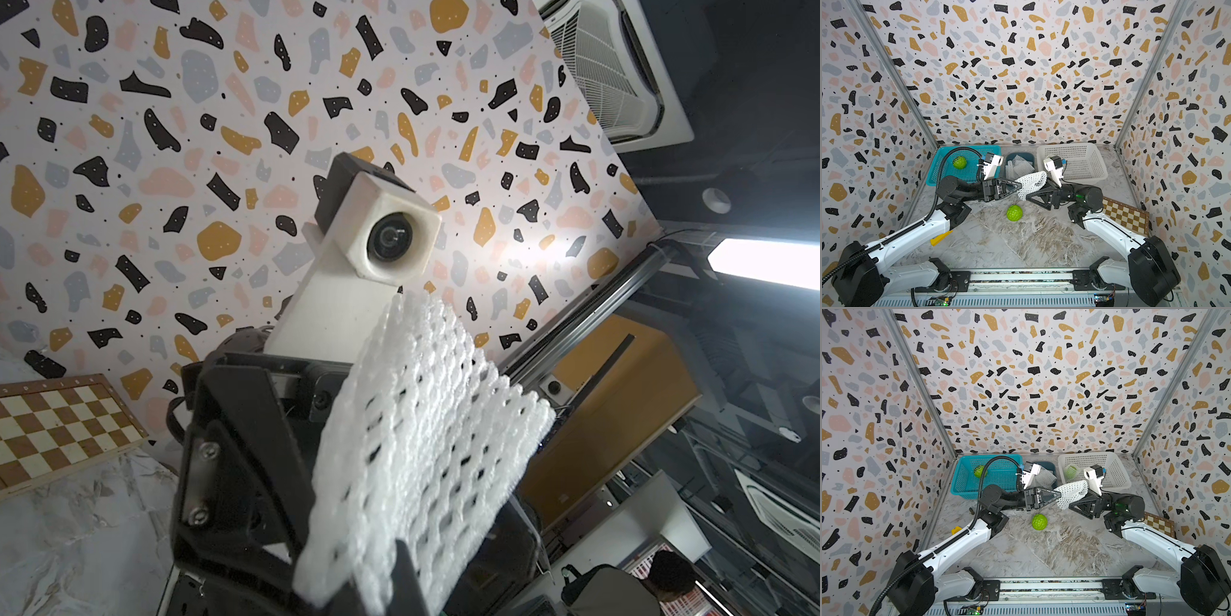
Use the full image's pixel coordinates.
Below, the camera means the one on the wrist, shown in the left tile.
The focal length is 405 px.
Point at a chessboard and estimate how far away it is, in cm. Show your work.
Pixel: (26, 432)
Endpoints: (4, 384), (44, 483)
Span in pixels = sqrt((44 - 4)^2 + (483 - 384)^2) = 107 px
Real span ≈ 12.7 cm
Distance from the camera = focal length * real span / span in pixels = 405 * 12.7 / 107 = 48.1 cm
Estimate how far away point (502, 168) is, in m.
0.713
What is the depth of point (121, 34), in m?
0.538
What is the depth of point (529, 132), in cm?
70.8
